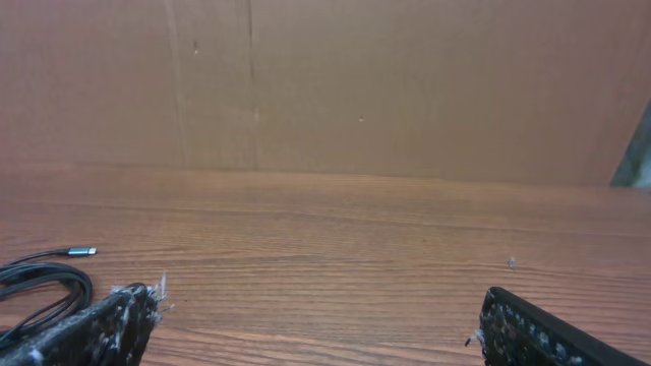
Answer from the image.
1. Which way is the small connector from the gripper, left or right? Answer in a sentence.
Measured against the claw, the small connector lies left.
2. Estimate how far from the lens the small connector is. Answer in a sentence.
In camera coordinates, the small connector has a depth of 40.3 cm.
